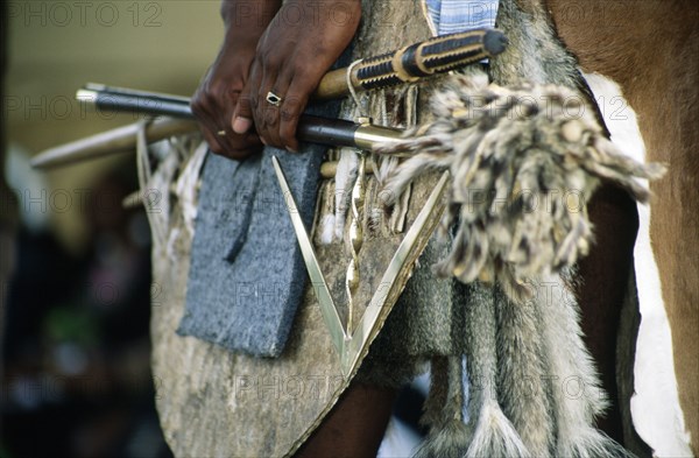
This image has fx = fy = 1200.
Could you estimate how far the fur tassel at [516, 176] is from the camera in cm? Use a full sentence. Along the camera's viewing axis, the fur tassel at [516, 176] is 115cm out.
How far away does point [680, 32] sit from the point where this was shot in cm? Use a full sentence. The photo places point [680, 32] at a depth of 126cm.
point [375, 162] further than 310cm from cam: no
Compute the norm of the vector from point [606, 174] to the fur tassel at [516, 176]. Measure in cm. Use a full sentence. The distance separating point [606, 174] and the fur tassel at [516, 176] is roughly 8cm.
